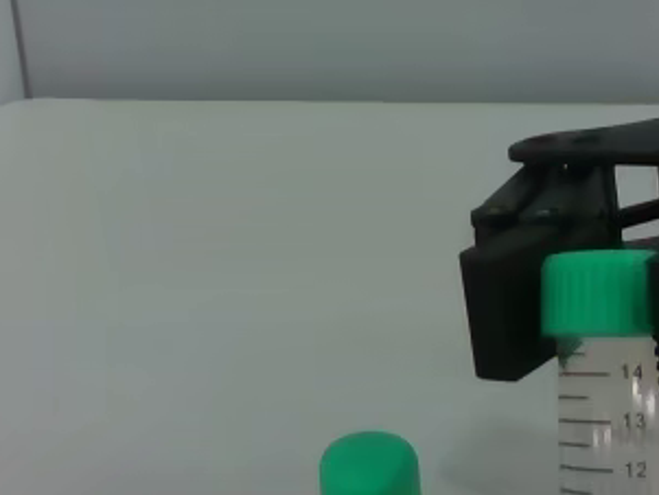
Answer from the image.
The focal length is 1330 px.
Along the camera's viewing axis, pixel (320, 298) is 570 millimeters out.
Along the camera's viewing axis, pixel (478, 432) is 484 millimeters out.
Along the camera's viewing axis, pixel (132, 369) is 523 millimeters out.
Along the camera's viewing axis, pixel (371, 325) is 551 millimeters out.
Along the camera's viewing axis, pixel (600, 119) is 734 millimeters out.
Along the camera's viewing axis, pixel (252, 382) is 514 millimeters out.
